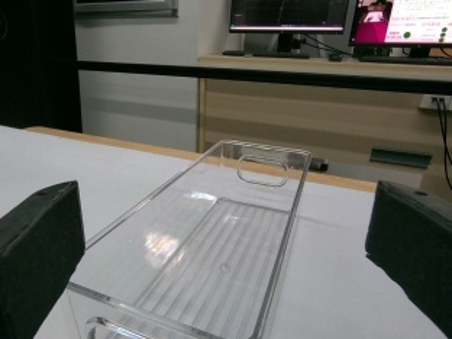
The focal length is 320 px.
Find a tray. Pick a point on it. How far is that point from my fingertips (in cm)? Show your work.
Where the fingertips would meet: pixel (220, 197), depth: about 11.2 cm
Tray: pixel (174, 283), depth: about 24.4 cm
Ahead = object depth - fingertip depth = 24.4 - 11.2 = 13.2 cm
Right of the fingertips: about -2.5 cm
Down from the fingertips: about 7.7 cm
Straight-line distance = sqrt(ahead^2 + right^2 + down^2) = sqrt(13.2^2 + (-2.5)^2 + 7.7^2) = 15.5 cm
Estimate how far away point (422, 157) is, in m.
1.256
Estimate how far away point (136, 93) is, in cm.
169.7
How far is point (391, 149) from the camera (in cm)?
129.7
